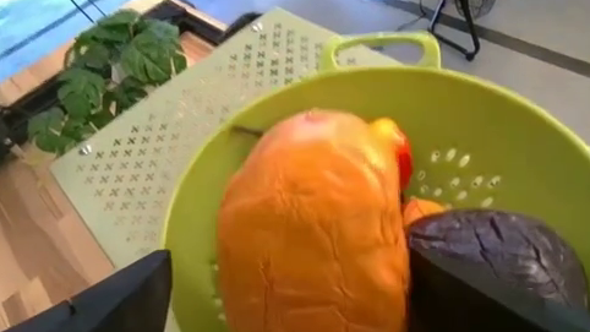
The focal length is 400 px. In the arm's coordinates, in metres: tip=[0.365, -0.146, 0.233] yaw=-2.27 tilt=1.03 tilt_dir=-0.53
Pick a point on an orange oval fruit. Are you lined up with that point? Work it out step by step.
Orange oval fruit: at (313, 262)
Going straight down, the gripper lands at: (298, 262)
Offset right in the image ~ 0.006 m
Offset up in the image ~ -0.008 m
Image right, in the arm's axes = (cos(yaw), sin(yaw)) = (cos(-2.27), sin(-2.27)) = (-0.644, -0.765)
Image up, in the arm's axes = (-sin(yaw), cos(yaw)) = (0.765, -0.644)
Move = offset right * image right + offset up * image up = 0.006 * (-0.644, -0.765) + (-0.008) * (0.765, -0.644) = (-0.010, 0.001) m
Target = tip + move = (0.365, -0.146) + (-0.010, 0.001) = (0.355, -0.145) m
Distance to move = sqrt((-0.010)**2 + 0.001**2) = 0.010 m
Lined up (within 0.02 m)? 0.010 < 0.02, so yes
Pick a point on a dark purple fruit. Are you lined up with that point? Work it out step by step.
Dark purple fruit: at (497, 262)
Going straight down, the gripper lands at: (298, 262)
Offset right in the image ~ 0.052 m
Offset up in the image ~ -0.001 m
Image right, in the arm's axes = (cos(yaw), sin(yaw)) = (cos(-2.27), sin(-2.27)) = (-0.644, -0.765)
Image up, in the arm's axes = (-sin(yaw), cos(yaw)) = (0.765, -0.644)
Move = offset right * image right + offset up * image up = 0.052 * (-0.644, -0.765) + (-0.001) * (0.765, -0.644) = (-0.034, -0.039) m
Target = tip + move = (0.365, -0.146) + (-0.034, -0.039) = (0.331, -0.185) m
Distance to move = sqrt((-0.034)**2 + (-0.039)**2) = 0.052 m
Lined up (within 0.02 m)? 0.052 >= 0.02, so no
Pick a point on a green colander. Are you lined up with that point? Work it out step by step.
Green colander: at (200, 197)
Going straight down, the gripper lands at: (298, 262)
Offset right in the image ~ -0.044 m
Offset up in the image ~ 0.048 m
Image right, in the arm's axes = (cos(yaw), sin(yaw)) = (cos(-2.27), sin(-2.27)) = (-0.644, -0.765)
Image up, in the arm's axes = (-sin(yaw), cos(yaw)) = (0.765, -0.644)
Move = offset right * image right + offset up * image up = -0.044 * (-0.644, -0.765) + 0.048 * (0.765, -0.644) = (0.065, 0.003) m
Target = tip + move = (0.365, -0.146) + (0.065, 0.003) = (0.430, -0.143) m
Distance to move = sqrt(0.065**2 + 0.003**2) = 0.065 m
Lined up (within 0.02 m)? 0.065 >= 0.02, so no
